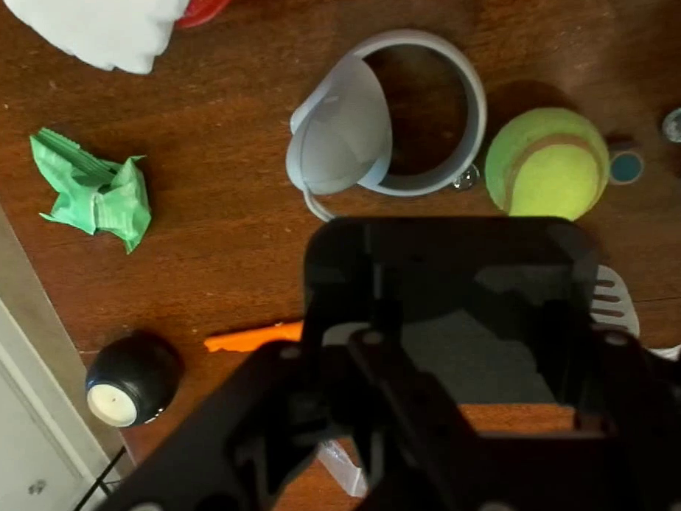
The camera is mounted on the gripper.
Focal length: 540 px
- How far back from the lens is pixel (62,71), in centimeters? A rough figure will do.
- 37 cm.
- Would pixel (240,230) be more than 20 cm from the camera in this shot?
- Yep.
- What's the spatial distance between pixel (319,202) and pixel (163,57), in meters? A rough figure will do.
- 0.13 m.
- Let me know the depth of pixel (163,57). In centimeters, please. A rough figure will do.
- 35 cm.
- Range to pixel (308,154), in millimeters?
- 243 mm.
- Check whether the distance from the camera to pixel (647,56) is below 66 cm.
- Yep.
